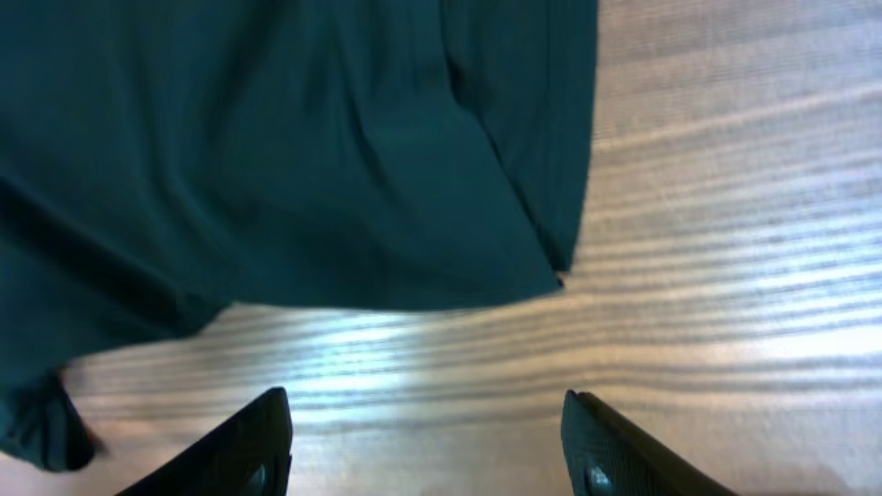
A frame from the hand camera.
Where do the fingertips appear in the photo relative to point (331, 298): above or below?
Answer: Below
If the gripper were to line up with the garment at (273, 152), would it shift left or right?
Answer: Left
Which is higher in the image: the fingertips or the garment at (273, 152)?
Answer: The garment at (273, 152)
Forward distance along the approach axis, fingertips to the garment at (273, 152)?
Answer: About 5.7 inches
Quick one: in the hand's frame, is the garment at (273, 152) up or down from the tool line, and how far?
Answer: Up by 0.9 inches
